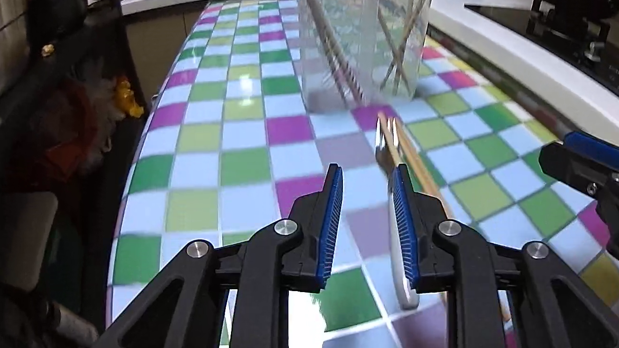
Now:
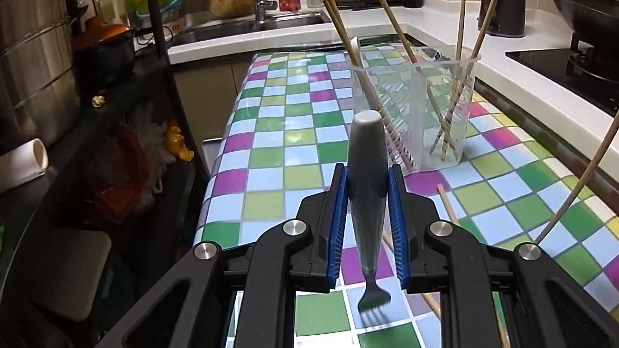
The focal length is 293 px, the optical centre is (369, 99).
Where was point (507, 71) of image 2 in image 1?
[466, 20]
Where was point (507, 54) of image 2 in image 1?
[466, 6]
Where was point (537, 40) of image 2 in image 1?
[498, 0]
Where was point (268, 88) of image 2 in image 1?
[217, 31]
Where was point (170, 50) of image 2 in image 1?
[123, 1]
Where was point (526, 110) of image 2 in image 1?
[486, 58]
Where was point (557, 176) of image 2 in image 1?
[518, 119]
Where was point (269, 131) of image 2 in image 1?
[213, 67]
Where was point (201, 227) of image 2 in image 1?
[134, 165]
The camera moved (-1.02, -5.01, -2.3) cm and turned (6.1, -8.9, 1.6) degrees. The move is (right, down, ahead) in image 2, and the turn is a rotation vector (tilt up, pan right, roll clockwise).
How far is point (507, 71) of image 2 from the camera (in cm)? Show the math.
Same point in image 1: (466, 20)
Lens distortion: too large to triangulate
Estimated depth ~ 54.1 cm
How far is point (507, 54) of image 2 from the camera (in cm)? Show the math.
Same point in image 1: (466, 6)
Lens distortion: too large to triangulate
Estimated depth ~ 62.8 cm
